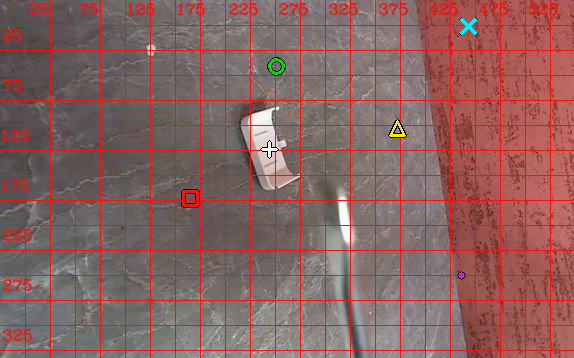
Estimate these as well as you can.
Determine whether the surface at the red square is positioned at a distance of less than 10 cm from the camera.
no
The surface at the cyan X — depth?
61.0 cm
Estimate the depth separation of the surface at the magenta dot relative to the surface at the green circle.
29.8 cm
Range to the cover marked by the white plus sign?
32.6 cm
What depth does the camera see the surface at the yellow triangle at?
50.2 cm
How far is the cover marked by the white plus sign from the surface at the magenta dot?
48.5 cm
